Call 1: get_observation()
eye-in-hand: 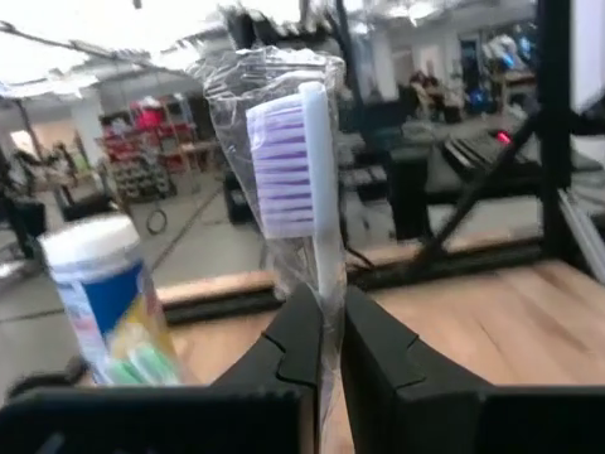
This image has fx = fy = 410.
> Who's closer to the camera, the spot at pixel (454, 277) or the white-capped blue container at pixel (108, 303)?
The white-capped blue container at pixel (108, 303).
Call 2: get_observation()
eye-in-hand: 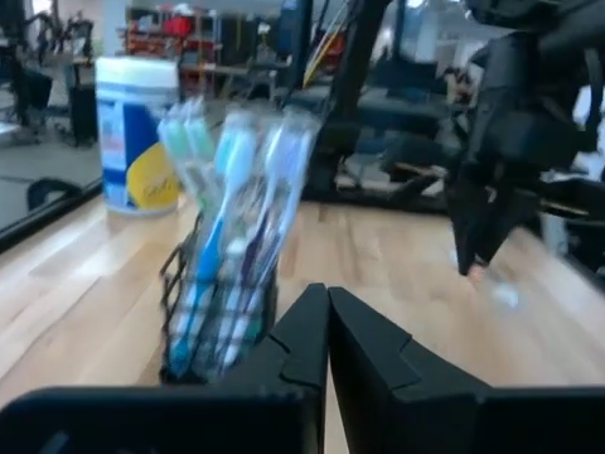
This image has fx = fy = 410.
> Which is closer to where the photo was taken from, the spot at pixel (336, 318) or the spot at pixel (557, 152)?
The spot at pixel (336, 318).
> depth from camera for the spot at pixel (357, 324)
~8.1 cm.
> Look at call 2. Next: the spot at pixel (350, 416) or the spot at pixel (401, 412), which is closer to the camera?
The spot at pixel (401, 412).
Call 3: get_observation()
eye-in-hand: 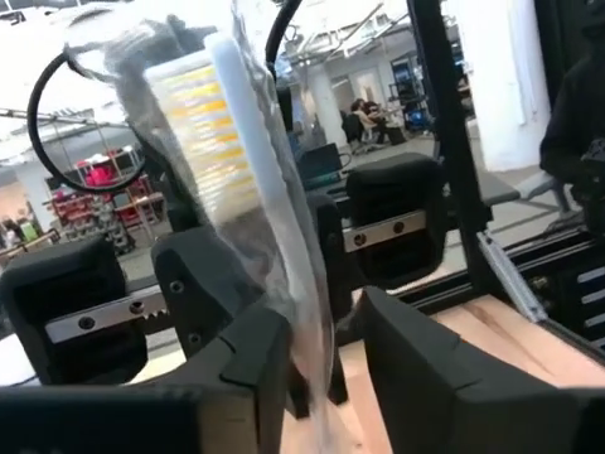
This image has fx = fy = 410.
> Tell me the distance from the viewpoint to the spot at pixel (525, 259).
~82.3 cm.
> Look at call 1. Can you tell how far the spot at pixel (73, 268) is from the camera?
~49.7 cm.
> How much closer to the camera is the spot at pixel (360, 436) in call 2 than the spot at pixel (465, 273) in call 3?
72.0 cm.
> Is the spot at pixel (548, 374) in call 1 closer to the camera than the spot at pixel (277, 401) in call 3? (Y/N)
N.
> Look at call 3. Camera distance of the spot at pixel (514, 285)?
~67.5 cm.
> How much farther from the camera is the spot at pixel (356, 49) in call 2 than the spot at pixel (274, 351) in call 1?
51.9 cm.
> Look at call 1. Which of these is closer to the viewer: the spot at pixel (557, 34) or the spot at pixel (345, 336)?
The spot at pixel (345, 336).
